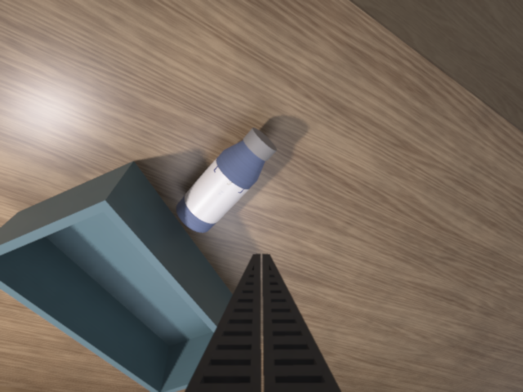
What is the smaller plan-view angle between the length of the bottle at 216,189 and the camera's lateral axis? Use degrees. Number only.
48
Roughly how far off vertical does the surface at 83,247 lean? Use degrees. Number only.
90
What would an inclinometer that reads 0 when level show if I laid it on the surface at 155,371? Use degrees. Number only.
90
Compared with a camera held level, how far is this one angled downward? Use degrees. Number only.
58
